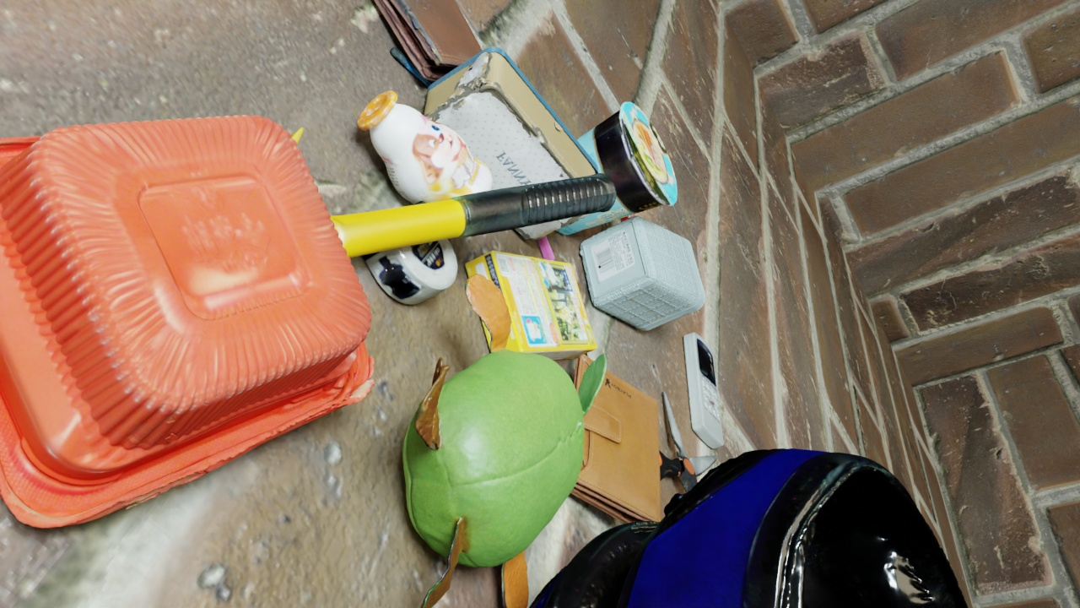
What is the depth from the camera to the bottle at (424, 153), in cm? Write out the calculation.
Edge pixels: (380, 93), (472, 193)
True size across the line of sight ≈ 10.1 cm
Size in pixels = √((472 - 380)² + (193 - 93)²) = 136 px
Focal length ≈ 770 px
Depth = focal length · true size / size in pixels = 770 · 10.1 / 136 = 57.2 cm
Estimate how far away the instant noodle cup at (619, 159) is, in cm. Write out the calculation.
Edge pixels: (557, 231), (678, 196)
True size across the line of sight ≈ 12.8 cm
Size in pixels = √((678 - 557)² + (231 - 196)²) = 126 px
Depth = focal length · true size / size in pixels = 770 · 12.8 / 126 = 78.2 cm
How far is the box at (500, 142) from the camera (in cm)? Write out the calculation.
Edge pixels: (457, 66), (576, 220)
True size across the line of sight ≈ 17.2 cm
Size in pixels = √((576 - 457)² + (220 - 66)²) = 195 px
Depth = focal length · true size / size in pixels = 770 · 17.2 / 195 = 67.9 cm
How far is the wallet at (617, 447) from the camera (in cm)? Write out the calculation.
Edge pixels: (636, 388), (613, 518)
True size across the line of sight ≈ 11.5 cm
Size in pixels = √((636 - 613)² + (518 - 388)²) = 132 px
Depth = focal length · true size / size in pixels = 770 · 11.5 / 132 = 67.1 cm
